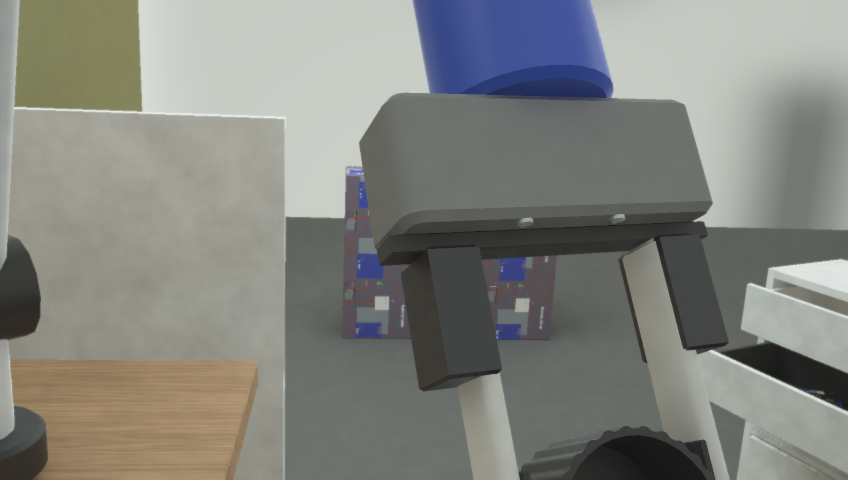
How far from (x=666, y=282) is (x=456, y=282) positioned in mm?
76

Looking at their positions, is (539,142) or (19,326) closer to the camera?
(539,142)

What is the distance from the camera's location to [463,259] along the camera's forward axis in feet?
0.78

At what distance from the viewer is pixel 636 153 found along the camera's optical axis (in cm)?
26.5

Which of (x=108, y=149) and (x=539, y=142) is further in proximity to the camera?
(x=108, y=149)

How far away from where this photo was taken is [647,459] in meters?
0.25

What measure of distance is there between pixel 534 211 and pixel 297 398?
2.37m

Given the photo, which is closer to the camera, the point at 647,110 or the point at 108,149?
the point at 647,110

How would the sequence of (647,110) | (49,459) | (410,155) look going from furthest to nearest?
(49,459), (647,110), (410,155)

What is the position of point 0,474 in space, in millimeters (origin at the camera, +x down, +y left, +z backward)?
(171, 308, -583)

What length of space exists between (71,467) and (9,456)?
58 mm

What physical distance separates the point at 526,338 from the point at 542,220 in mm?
2908

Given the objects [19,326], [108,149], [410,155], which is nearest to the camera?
[410,155]

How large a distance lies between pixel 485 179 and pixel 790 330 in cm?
159.3

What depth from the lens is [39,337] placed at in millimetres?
1074

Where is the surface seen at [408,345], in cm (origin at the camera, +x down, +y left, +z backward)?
(39.6, 5.8, -300.3)

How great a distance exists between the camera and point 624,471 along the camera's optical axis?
25.9 cm

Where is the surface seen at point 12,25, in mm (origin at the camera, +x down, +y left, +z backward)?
(-135, 259, -505)

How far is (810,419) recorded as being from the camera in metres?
1.47

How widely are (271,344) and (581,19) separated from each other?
910 millimetres

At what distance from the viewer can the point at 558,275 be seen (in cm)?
403.8

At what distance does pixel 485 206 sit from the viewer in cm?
23.8

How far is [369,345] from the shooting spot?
2.98 m
